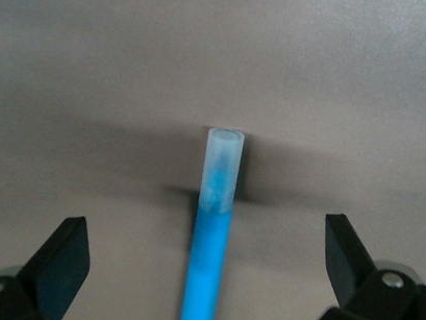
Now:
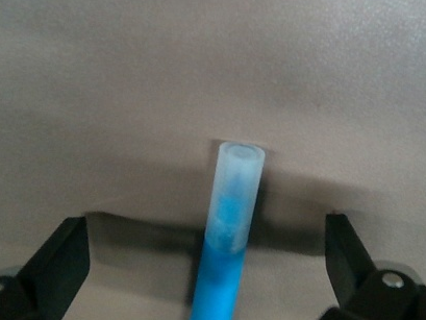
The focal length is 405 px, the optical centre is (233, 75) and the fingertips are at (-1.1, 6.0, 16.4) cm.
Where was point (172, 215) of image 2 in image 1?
[167, 177]
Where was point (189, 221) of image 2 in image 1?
[182, 182]
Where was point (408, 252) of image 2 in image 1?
[363, 216]
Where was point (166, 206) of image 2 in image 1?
[161, 171]
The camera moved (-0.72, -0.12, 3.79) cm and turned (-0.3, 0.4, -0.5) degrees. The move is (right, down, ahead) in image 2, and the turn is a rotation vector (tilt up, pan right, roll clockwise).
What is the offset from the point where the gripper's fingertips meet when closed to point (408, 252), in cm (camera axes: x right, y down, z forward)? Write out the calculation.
Same point in image 1: (363, 216)
Lens distortion: small
Without the rotation = (363, 216) rotated by (0.3, -0.4, 0.5) degrees = (358, 214)
Shift in x = 358 - 408 = -50 px
Pixels from centre = 358 - 233 = 125 px
Depth = (focal length * move right - pixels from centre * move ahead) / shift = (405 * (-0.72) - 125 * 3.79) / (-50) = (-291.6 - 473.75) / (-50) = -765.35 / (-50) = 15.3 cm
Right of the camera = (x - centre x) * depth / focal length = (408 - 233) * 15.3 / 405 = 6.6 cm
Down from the camera = (y - centre y) * depth / focal length = (252 - 75) * 15.3 / 405 = 6.7 cm
Offset = (right, down, depth) - fingertips = (6.6, 6.7, 15.3) - (-1.1, 6.0, 16.4) = (7.7, 0.7, -1.1) cm
Would the fingertips close on that exact spot? no
